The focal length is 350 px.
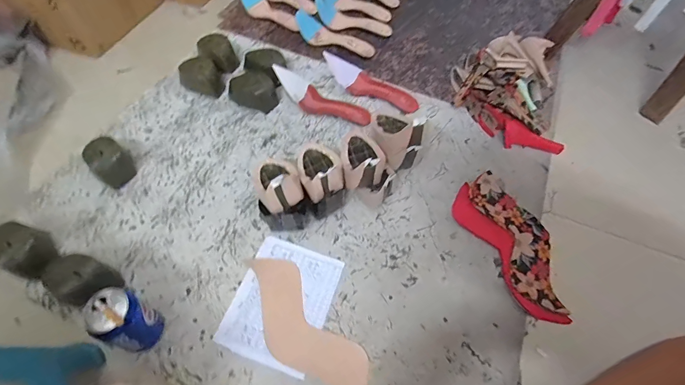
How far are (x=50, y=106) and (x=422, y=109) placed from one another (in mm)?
827

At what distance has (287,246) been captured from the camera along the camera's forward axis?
2.025 ft

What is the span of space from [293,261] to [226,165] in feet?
0.838

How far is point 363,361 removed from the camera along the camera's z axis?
20.77 inches

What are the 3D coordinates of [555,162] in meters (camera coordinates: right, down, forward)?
(0.448, -0.063, 0.752)

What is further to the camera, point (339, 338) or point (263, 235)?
point (263, 235)

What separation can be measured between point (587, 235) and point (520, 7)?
777 millimetres

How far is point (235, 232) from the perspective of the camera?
2.068 feet

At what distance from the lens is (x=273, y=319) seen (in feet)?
1.792

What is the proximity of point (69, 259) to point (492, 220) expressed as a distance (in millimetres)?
704

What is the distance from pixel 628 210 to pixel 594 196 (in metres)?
0.061

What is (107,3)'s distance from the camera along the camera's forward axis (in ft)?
2.772

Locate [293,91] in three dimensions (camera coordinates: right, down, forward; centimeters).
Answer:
(-11.1, -23.0, 78.9)

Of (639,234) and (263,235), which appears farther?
(639,234)

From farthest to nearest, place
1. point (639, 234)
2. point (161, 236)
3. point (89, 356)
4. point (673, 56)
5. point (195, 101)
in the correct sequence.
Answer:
point (673, 56) > point (195, 101) > point (639, 234) > point (161, 236) > point (89, 356)

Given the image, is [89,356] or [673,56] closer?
[89,356]

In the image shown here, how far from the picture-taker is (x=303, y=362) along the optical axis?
519mm

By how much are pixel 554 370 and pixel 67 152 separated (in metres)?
0.951

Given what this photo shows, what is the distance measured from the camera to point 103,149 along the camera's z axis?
25.34 inches

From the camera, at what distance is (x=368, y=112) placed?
31.06 inches

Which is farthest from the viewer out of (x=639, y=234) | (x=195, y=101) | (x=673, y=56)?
(x=673, y=56)

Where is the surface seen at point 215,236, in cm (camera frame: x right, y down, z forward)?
(-23.0, 7.8, 62.6)

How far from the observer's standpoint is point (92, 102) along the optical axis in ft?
2.549
